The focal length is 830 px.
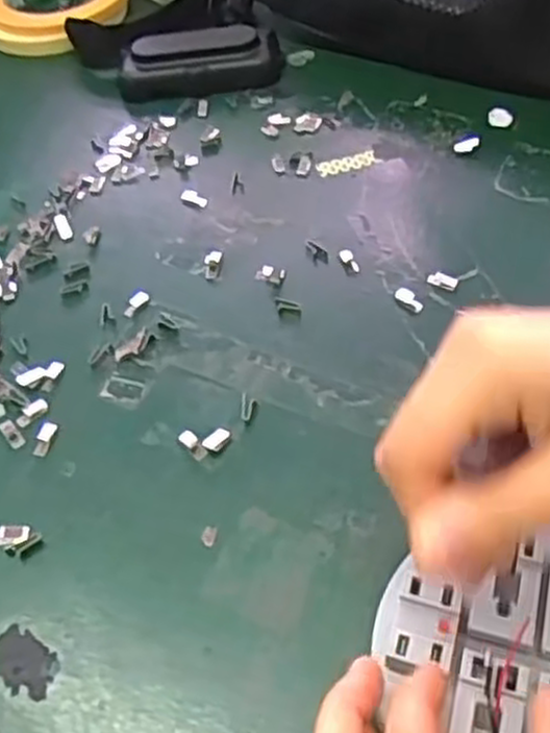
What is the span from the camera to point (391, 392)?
0.369 meters

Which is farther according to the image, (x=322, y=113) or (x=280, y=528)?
(x=322, y=113)

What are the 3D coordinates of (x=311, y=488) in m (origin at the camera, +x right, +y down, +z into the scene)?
(0.015, 0.049, 0.349)

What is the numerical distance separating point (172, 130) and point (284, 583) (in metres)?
0.291

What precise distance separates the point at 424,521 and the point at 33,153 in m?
0.374

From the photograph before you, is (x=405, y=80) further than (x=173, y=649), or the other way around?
(x=405, y=80)

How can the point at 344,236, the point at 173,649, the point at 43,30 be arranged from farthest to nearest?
the point at 43,30 → the point at 344,236 → the point at 173,649

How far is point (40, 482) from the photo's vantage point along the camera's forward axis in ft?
1.184

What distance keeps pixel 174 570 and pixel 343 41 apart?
0.360 meters

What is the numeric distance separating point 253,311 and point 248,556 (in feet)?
0.401

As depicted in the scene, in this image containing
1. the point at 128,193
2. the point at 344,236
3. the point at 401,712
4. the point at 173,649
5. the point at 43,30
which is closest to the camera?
the point at 401,712

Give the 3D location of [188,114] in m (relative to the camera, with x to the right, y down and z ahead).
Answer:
(-0.055, -0.159, 0.509)

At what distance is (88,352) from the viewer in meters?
0.401

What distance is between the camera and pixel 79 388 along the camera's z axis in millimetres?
389

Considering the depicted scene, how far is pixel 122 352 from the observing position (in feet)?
1.313

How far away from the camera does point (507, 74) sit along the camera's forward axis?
48.0 centimetres

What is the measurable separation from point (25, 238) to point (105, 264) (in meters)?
0.054

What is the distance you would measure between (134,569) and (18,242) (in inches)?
8.08

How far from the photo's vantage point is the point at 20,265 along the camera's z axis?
0.440 m

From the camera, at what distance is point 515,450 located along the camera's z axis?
0.237m

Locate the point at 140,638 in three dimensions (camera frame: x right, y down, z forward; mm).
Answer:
(-48, 96, 318)

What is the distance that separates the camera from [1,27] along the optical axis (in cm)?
57.5
